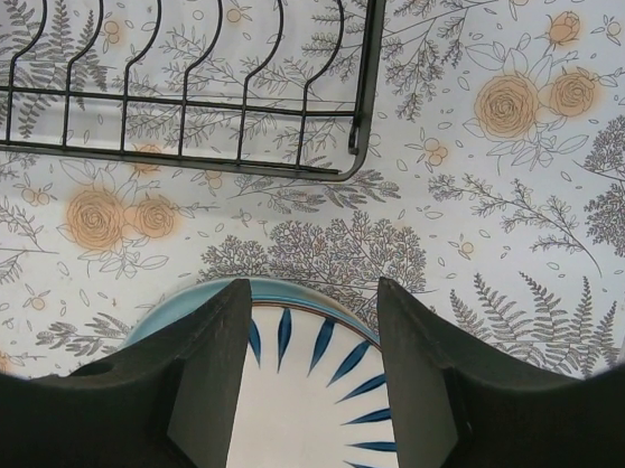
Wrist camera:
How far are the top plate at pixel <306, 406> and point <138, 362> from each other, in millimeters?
228
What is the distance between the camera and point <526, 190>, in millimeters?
282
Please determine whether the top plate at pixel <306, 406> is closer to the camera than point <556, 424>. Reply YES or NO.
NO
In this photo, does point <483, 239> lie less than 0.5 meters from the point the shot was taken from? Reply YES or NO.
YES
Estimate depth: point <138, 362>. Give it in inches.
3.1
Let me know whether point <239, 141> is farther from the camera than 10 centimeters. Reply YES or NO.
YES
